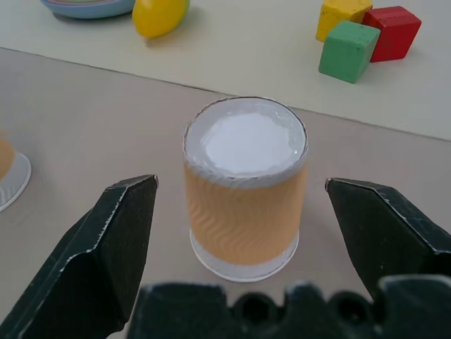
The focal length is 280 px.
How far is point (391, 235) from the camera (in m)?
0.068
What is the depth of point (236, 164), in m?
0.121
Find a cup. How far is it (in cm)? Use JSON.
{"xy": [245, 188], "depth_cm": 11.9}
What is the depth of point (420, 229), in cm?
6.2
